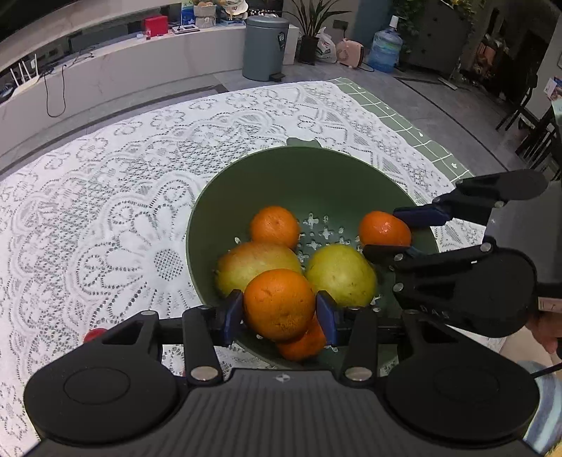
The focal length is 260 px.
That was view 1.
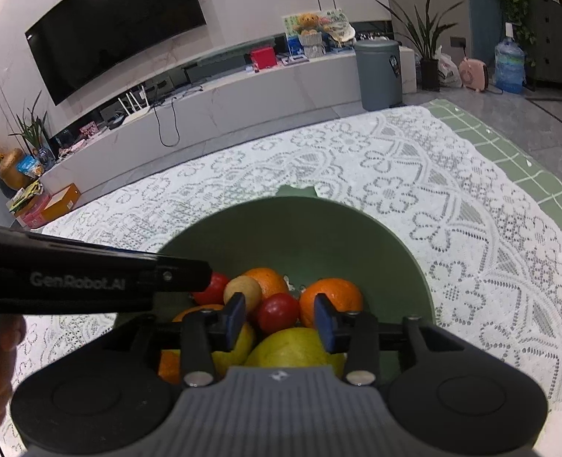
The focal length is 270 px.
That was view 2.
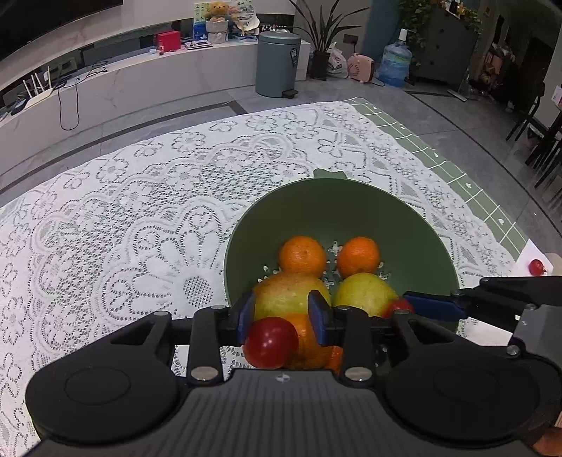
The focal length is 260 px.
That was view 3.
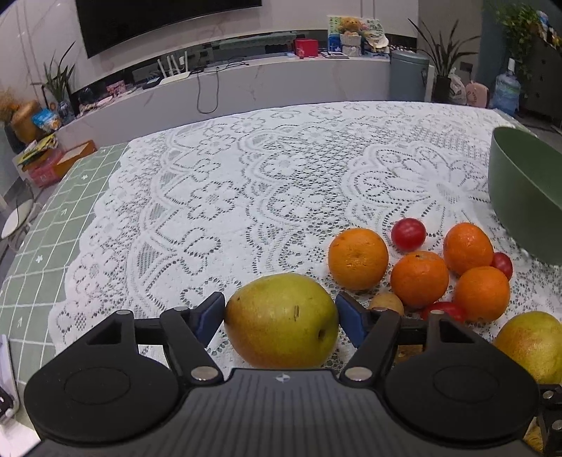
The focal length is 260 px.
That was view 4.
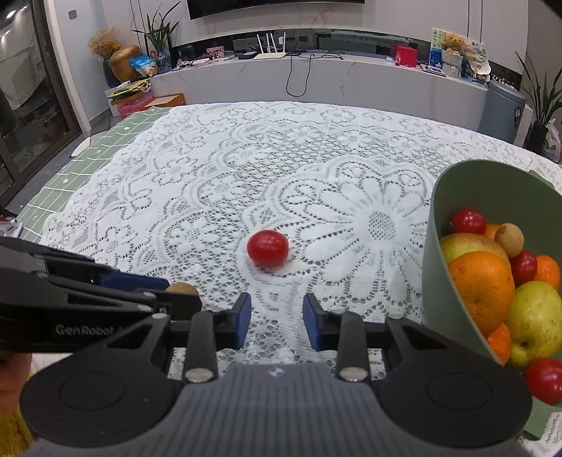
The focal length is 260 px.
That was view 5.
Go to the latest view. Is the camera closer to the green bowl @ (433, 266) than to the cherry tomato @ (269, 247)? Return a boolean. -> true
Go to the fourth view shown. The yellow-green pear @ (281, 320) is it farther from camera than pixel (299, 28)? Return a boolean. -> false
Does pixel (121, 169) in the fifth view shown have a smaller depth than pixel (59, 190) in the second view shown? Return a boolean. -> true
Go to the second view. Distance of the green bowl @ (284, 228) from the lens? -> 218mm
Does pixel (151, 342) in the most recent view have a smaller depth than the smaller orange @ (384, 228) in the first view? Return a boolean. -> true
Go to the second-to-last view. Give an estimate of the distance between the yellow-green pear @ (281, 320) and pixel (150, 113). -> 1756mm
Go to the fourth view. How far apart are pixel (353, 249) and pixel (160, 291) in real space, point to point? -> 164mm
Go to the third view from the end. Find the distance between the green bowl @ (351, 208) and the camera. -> 267mm
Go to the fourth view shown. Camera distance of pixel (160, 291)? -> 209mm
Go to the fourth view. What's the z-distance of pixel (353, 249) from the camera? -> 180mm
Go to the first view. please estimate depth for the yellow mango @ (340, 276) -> 193mm
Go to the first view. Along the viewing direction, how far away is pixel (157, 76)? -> 1227mm
